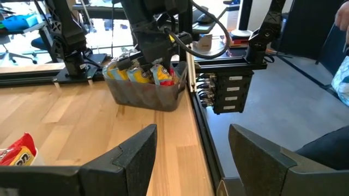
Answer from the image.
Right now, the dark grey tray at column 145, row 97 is 13.5 inches from the gripper tips.
